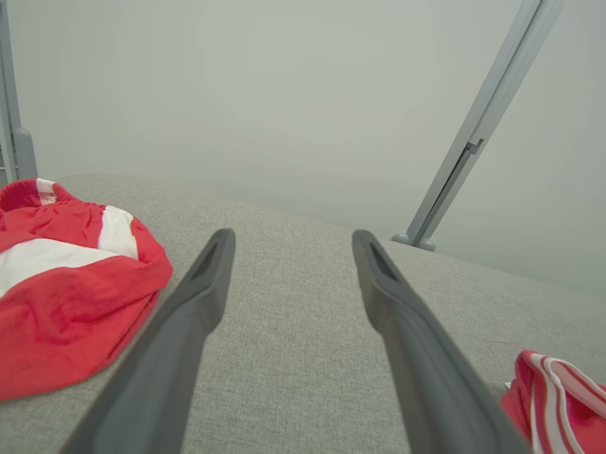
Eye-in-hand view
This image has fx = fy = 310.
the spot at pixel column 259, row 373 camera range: 22.6cm
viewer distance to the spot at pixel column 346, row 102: 63.4cm
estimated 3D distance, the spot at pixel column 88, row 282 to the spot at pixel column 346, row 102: 57.0cm
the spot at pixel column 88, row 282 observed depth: 21.3cm
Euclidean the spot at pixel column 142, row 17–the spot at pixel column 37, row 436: 70.6cm
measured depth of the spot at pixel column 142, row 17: 59.1cm
